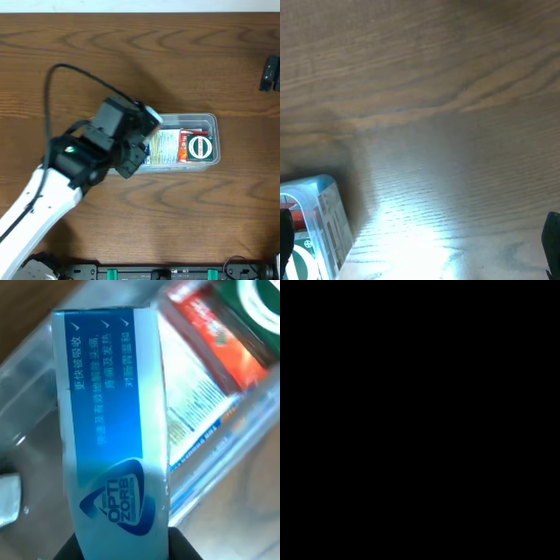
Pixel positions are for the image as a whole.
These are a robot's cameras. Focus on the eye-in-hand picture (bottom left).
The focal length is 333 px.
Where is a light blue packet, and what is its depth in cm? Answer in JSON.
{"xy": [112, 437], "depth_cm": 6.9}
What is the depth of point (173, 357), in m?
0.24
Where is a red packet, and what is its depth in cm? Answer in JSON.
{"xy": [214, 330], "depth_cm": 22.4}
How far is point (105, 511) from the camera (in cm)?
7.2
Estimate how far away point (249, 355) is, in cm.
21.8
